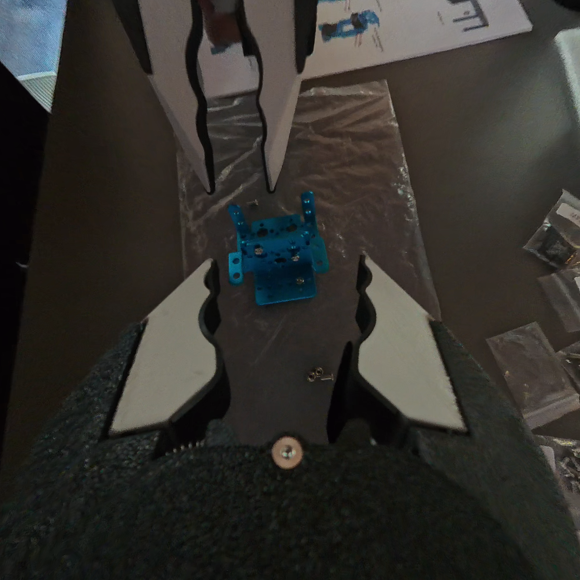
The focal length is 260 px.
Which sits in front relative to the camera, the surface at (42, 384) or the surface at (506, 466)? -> surface at (506, 466)
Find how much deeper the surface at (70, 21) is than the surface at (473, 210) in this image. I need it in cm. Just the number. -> 3
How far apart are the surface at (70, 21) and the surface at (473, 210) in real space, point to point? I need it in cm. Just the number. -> 37
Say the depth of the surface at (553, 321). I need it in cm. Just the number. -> 18
